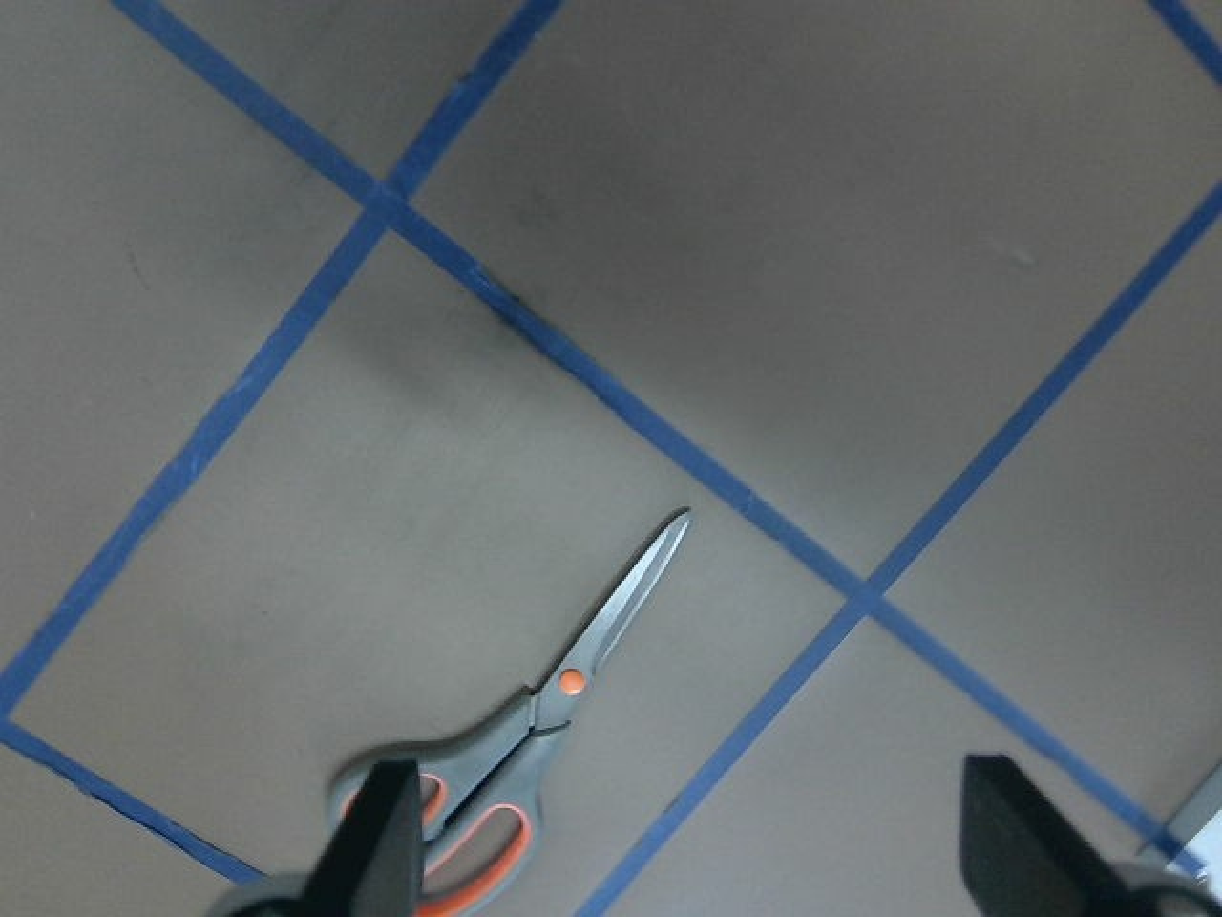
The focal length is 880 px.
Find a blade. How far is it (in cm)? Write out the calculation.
Pixel: (592, 648)
Opposite edges: (538, 727), (681, 510)
Size in the image = sqrt((681 - 538)^2 + (727 - 510)^2) = 260 px
Physical size ≈ 10.4 cm
Distance = focal length * physical size / size in the image = 880 * 10.4 / 260 = 35.2 cm
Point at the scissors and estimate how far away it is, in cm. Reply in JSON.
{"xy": [485, 772], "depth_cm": 35.2}
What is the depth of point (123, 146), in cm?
29.3
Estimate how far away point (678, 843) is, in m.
0.374
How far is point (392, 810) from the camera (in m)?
0.127
